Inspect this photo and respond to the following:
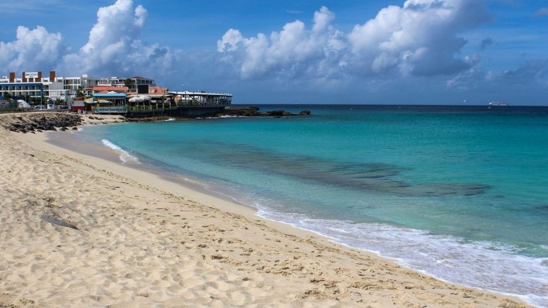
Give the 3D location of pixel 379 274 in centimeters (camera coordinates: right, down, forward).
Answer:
(160, 183, 658)

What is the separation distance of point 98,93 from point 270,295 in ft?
233

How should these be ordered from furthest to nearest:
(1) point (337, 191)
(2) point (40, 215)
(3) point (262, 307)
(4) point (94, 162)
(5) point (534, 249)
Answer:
(4) point (94, 162), (1) point (337, 191), (5) point (534, 249), (2) point (40, 215), (3) point (262, 307)

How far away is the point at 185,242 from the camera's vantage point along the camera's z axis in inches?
282

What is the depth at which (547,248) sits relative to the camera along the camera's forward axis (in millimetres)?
8812

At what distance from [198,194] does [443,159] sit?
1611cm

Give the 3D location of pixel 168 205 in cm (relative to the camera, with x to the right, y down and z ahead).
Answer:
(-250, 121, 1023)

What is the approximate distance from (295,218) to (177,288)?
5819 millimetres

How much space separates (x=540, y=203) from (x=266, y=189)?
845cm

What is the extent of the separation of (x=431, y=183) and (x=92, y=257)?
13414mm

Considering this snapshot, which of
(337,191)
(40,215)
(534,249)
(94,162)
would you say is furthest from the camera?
(94,162)

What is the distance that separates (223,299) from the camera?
16.1ft

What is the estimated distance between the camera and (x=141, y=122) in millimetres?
59375

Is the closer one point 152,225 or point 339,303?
point 339,303

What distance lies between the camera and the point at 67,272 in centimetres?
518

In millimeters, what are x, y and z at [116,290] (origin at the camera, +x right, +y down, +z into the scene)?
(-1757, 1518, 4828)

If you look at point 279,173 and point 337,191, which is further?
point 279,173

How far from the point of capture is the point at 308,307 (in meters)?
4.90

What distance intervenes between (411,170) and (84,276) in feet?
54.7

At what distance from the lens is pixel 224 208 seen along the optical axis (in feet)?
36.7

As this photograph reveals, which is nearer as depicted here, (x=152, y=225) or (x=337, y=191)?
(x=152, y=225)

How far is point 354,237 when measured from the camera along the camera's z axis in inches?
362

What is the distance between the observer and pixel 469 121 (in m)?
78.2
